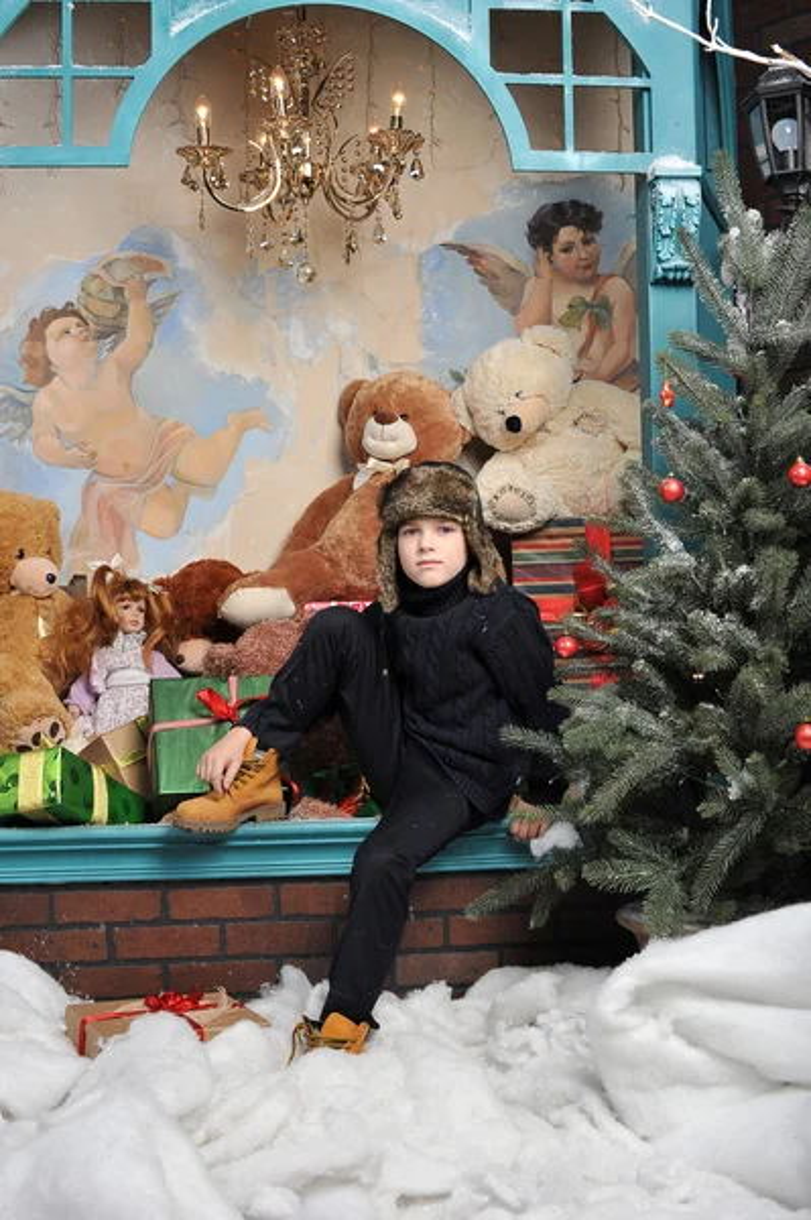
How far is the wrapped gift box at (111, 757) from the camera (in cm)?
459.8
